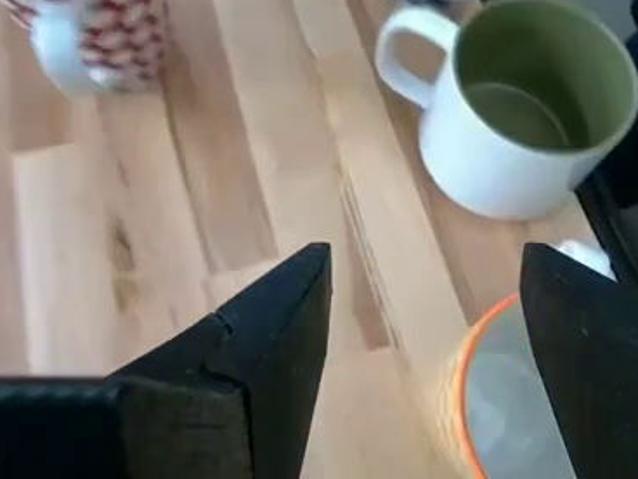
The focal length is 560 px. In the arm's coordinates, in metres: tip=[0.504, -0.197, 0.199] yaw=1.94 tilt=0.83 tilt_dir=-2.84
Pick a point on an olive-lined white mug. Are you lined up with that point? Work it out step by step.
Olive-lined white mug: pixel (527, 103)
Where the gripper would land, going straight down: (375, 392)
Gap right in the picture ≈ 0.096 m
Gap up in the picture ≈ 0.174 m
Picture right, in the arm's axes = (cos(yaw), sin(yaw)) = (cos(1.94), sin(1.94)) = (-0.361, 0.933)
Picture up, in the arm's axes = (-sin(yaw), cos(yaw)) = (-0.933, -0.361)
Move = gap right · picture right + gap up · picture up = 0.096 · (-0.361, 0.933) + 0.174 · (-0.933, -0.361) = (-0.197, 0.027) m
New position = tip + move = (0.504, -0.197) + (-0.197, 0.027) = (0.307, -0.170) m
Distance to move = √((-0.197)² + 0.027²) = 0.199 m
Lined up (within 0.02 m)? 0.199 ≥ 0.02, so no
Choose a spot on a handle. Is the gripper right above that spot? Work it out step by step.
Handle: pixel (411, 19)
Where the gripper would land, going straight down: (375, 392)
Gap right in the picture ≈ 0.012 m
Gap up in the picture ≈ 0.172 m
Picture right, in the arm's axes = (cos(yaw), sin(yaw)) = (cos(1.94), sin(1.94)) = (-0.361, 0.933)
Picture up, in the arm's axes = (-sin(yaw), cos(yaw)) = (-0.933, -0.361)
Move = gap right · picture right + gap up · picture up = 0.012 · (-0.361, 0.933) + 0.172 · (-0.933, -0.361) = (-0.165, -0.051) m
New position = tip + move = (0.504, -0.197) + (-0.165, -0.051) = (0.339, -0.248) m
Distance to move = √((-0.165)² + (-0.051)²) = 0.173 m
Lined up (within 0.02 m)? 0.173 ≥ 0.02, so no
